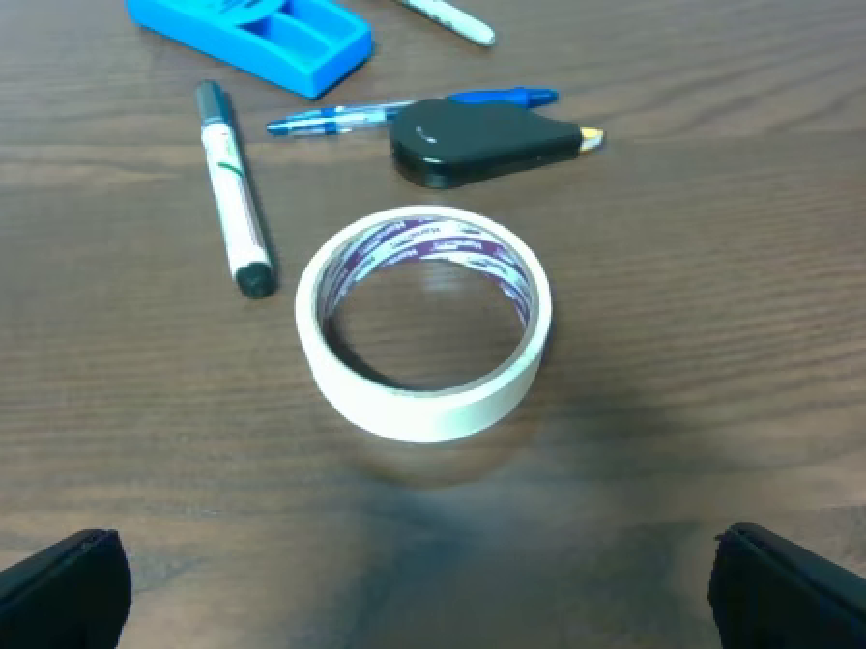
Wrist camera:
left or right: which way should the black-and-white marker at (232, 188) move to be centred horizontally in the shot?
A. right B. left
A.
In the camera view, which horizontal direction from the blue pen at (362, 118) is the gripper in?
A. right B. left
A.
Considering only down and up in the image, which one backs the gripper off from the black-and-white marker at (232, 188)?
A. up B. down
B.
